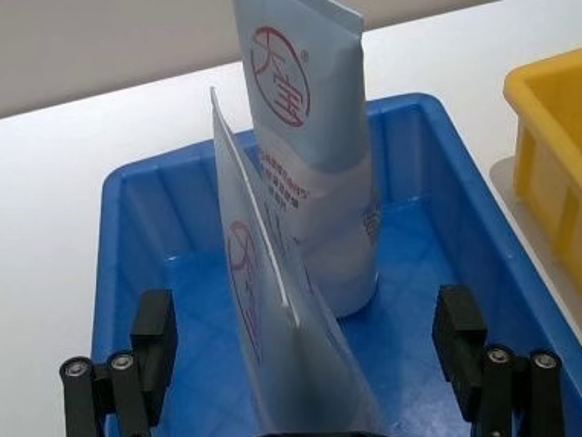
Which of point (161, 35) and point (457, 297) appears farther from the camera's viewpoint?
point (161, 35)

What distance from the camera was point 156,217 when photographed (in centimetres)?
33.6

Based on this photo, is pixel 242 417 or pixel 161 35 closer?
pixel 242 417

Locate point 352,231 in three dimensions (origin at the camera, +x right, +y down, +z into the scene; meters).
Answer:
(0.026, 0.006, 0.259)

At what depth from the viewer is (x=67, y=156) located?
1.424 feet

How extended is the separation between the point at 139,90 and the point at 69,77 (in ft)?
0.176

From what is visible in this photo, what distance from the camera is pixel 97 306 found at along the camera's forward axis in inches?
10.60

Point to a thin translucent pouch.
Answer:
(272, 313)

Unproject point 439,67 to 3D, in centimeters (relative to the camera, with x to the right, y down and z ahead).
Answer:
(11.1, -11.3, 45.5)

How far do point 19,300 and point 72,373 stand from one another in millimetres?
224

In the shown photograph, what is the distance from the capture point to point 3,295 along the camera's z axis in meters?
0.352

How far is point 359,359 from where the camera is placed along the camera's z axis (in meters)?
0.291

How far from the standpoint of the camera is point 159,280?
33.2 centimetres

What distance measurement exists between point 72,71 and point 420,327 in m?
0.329

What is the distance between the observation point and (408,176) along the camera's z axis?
1.139 feet

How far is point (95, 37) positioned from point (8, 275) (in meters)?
0.191

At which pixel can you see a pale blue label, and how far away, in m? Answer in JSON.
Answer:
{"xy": [309, 159], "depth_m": 0.228}

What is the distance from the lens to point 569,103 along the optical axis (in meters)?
0.329
